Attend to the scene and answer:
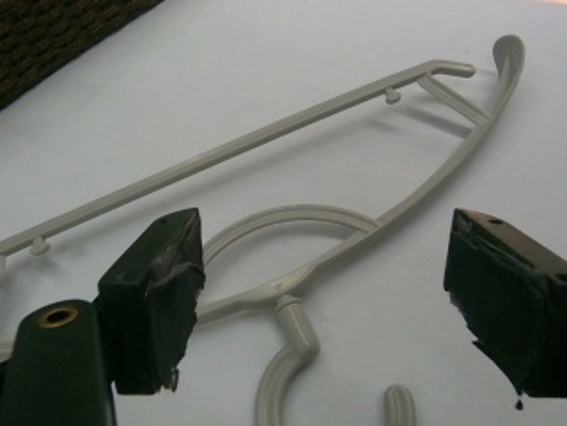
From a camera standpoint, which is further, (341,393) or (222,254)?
(222,254)

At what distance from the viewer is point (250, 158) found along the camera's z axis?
0.852ft

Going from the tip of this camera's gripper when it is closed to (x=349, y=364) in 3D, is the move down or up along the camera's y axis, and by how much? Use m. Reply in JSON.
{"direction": "down", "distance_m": 0.061}

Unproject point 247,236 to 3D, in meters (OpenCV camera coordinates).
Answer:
(-0.021, 0.014, 0.221)

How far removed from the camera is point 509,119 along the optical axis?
244 millimetres

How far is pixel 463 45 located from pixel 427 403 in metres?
0.266

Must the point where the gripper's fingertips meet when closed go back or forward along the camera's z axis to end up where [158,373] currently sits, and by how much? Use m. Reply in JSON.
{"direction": "back", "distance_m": 0.040}

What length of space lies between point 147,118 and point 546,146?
0.916ft

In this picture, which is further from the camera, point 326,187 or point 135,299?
point 326,187

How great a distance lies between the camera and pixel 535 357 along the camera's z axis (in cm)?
6.8

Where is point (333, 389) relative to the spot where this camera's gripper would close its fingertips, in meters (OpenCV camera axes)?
(0.011, 0.070, 0.054)

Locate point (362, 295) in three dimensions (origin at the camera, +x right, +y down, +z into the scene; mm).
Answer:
(39, 41, 189)

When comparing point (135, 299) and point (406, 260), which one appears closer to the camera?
point (135, 299)

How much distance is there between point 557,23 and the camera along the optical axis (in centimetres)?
29.6

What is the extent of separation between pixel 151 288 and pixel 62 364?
0.060 ft

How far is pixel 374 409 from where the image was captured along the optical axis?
159mm

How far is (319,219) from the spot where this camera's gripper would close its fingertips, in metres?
0.105

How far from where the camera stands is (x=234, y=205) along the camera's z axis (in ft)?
0.779

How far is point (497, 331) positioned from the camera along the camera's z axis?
78 millimetres

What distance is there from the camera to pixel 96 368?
5.5cm

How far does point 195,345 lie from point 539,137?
232 millimetres

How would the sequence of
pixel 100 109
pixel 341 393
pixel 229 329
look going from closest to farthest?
pixel 341 393
pixel 229 329
pixel 100 109

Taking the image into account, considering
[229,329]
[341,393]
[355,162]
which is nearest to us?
[341,393]

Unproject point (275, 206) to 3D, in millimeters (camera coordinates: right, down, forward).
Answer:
(-5, -4, 232)

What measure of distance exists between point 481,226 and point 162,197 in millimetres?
207

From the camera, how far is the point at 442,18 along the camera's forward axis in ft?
1.065

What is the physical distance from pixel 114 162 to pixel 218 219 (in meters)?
0.104
